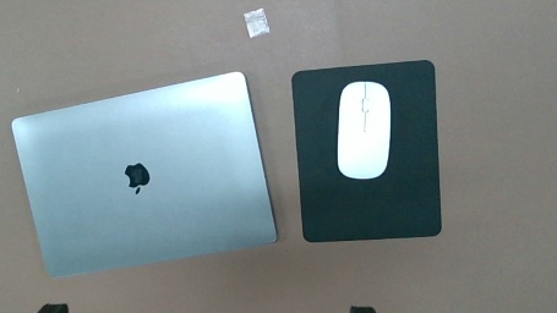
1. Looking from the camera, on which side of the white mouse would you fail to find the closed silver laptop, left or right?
right
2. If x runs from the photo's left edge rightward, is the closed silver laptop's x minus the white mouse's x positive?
no
